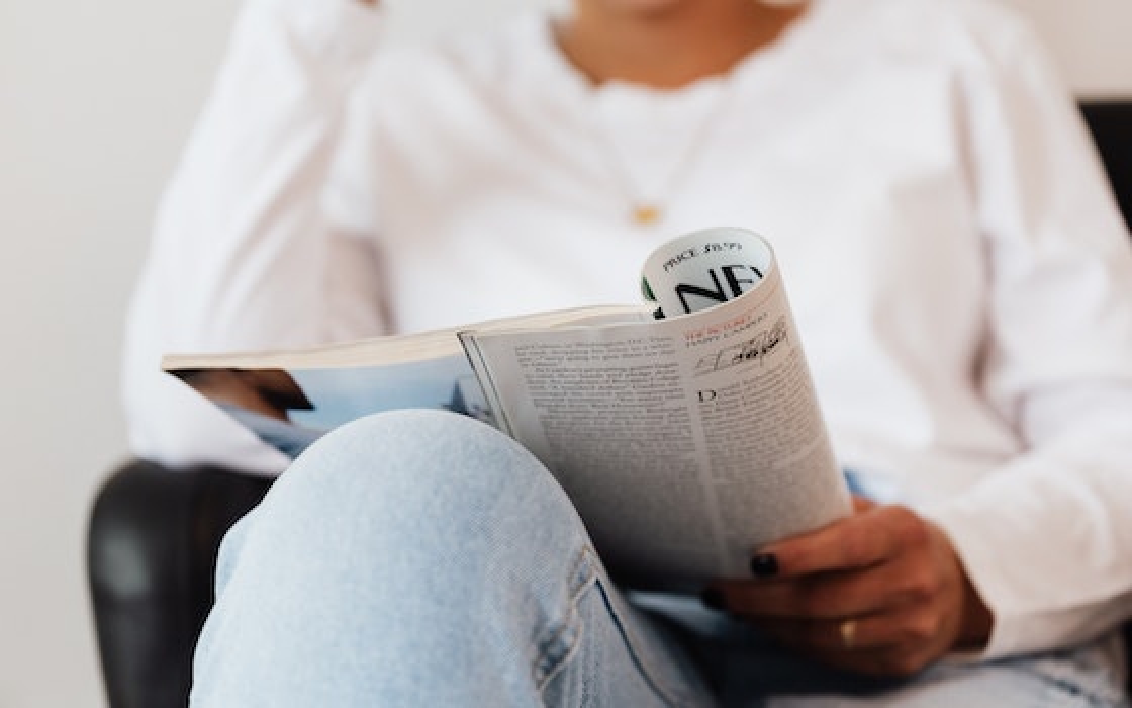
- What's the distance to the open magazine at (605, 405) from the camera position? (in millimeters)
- 929 mm
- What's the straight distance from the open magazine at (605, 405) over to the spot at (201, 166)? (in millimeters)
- 518 mm
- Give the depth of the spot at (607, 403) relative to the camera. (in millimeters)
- 927 mm
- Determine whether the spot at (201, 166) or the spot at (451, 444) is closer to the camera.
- the spot at (451, 444)
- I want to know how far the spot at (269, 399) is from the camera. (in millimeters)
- 1002 mm
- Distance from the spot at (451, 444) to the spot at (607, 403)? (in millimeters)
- 84 mm
